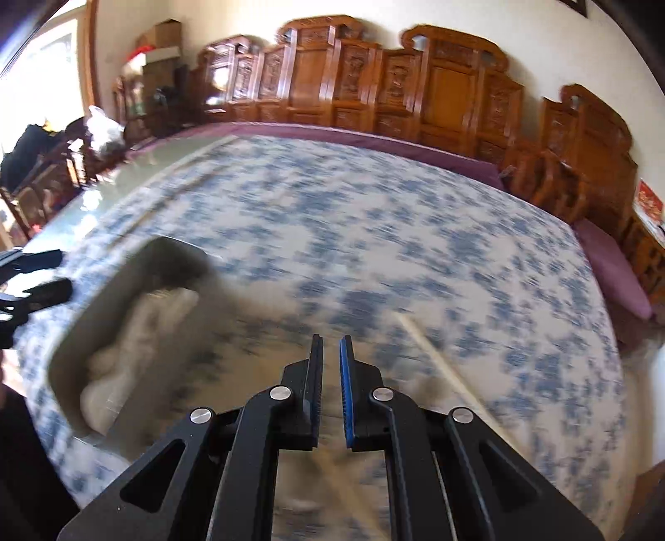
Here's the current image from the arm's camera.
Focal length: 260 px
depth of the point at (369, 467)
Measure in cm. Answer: 14.7
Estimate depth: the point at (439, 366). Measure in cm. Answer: 20.2
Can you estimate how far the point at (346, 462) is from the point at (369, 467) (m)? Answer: 0.017
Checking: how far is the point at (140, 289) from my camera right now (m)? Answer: 0.232
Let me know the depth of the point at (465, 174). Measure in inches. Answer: 30.8
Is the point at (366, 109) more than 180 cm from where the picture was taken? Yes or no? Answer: no
